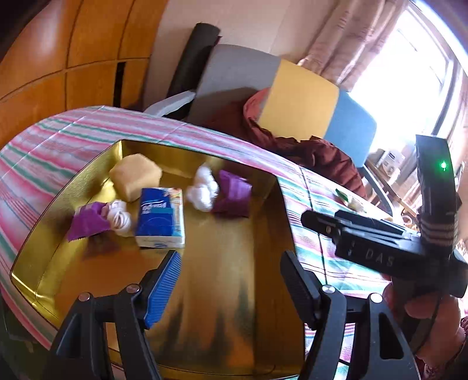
How far should the jaws open to grab the purple wrapper at [233, 201]?
A. 43 millimeters
B. 25 millimeters
C. 15 millimeters
A.

Which object has the greater depth, the gold tray at [230, 319] or the purple wrapper at [233, 201]?
A. the purple wrapper
B. the gold tray
A.

Camera distance of the pale yellow sponge block at [135, 172]?
A. 212 millimeters
B. 132 millimeters
A.

